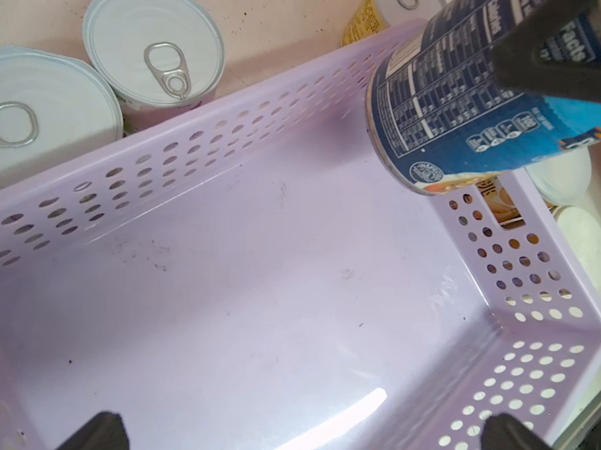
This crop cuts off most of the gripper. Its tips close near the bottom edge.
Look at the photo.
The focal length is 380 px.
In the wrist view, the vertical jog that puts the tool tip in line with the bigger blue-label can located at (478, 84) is 65mm up.
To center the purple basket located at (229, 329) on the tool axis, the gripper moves 48mm to the left and 82mm down.
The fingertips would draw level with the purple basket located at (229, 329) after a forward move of 128mm.
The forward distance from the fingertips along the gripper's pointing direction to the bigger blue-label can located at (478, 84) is 103mm.
